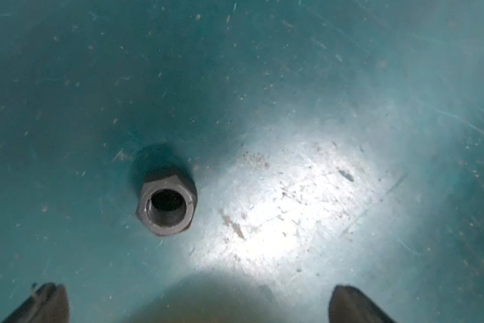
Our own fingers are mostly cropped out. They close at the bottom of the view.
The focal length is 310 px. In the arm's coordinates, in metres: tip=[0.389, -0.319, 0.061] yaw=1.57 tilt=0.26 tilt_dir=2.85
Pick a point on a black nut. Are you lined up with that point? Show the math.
Black nut: at (168, 196)
Spot straight below the gripper: (191, 222)
Offset right in the image ≈ -0.010 m
Offset up in the image ≈ 0.014 m
Image right, in the arm's axes = (cos(yaw), sin(yaw)) = (cos(1.57), sin(1.57)) = (0.001, 1.000)
Image up, in the arm's axes = (-sin(yaw), cos(yaw)) = (-1.000, 0.001)
Move = offset right * image right + offset up * image up = -0.010 * (0.001, 1.000) + 0.014 * (-1.000, 0.001) = (-0.014, -0.010) m
New position = tip + move = (0.389, -0.319) + (-0.014, -0.010) = (0.375, -0.329) m
Length of the move = sqrt((-0.014)^2 + (-0.010)^2) = 0.017 m
Lined up (within 0.02 m)? 0.017 < 0.02, so yes
